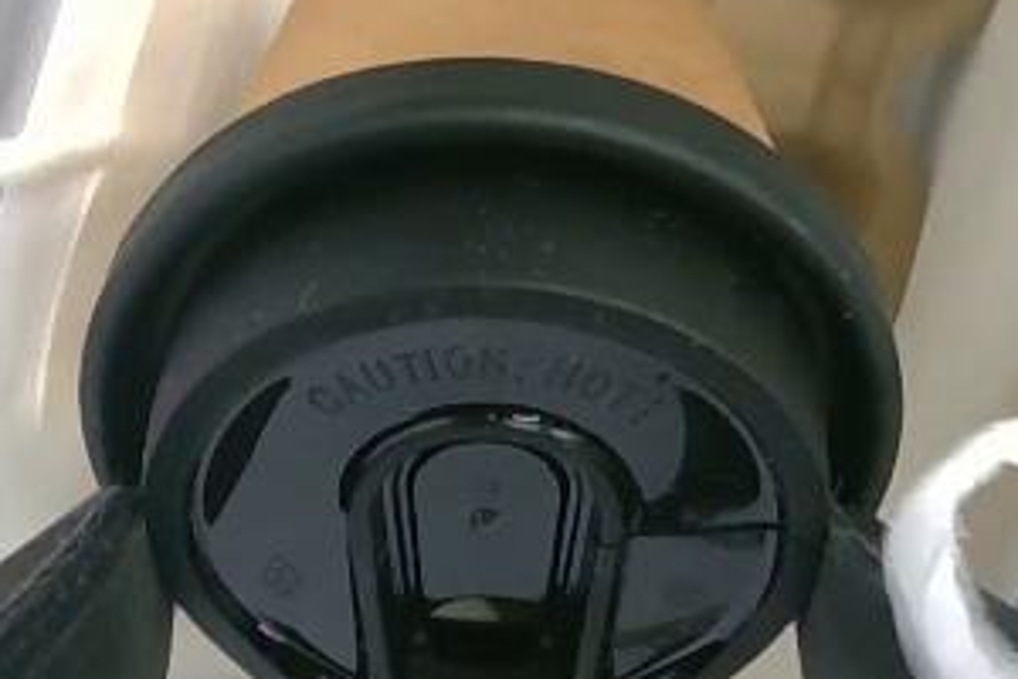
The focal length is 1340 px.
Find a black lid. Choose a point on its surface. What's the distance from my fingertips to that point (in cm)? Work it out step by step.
Where the fingertips would meet: pixel (485, 520), depth ~ 14.9 cm
Black lid: pixel (493, 368), depth ~ 12.5 cm
Forward = object depth - fingertip depth = 12.5 - 14.9 = -2.4 cm
Right of the fingertips ~ 0.1 cm
Down from the fingertips ~ -1.7 cm
Distance = sqrt(forward**2 + right**2 + down**2) = sqrt((-2.4)**2 + 0.1**2 + (-1.7)**2) = 2.9 cm
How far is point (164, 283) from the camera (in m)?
0.134
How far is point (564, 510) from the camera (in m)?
0.138
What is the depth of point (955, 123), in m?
0.379
